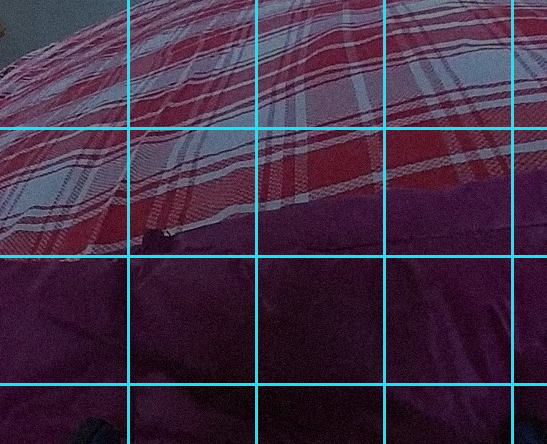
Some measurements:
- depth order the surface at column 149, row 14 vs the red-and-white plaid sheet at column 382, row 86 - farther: surface at column 149, row 14
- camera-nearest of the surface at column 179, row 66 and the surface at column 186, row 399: surface at column 186, row 399
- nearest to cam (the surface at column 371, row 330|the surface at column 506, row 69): surface at column 371, row 330
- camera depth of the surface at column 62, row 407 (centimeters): 11.2
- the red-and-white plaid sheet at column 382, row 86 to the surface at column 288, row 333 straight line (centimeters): 21.5
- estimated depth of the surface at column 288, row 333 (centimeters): 10.6
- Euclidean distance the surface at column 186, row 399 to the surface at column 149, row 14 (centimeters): 94.2
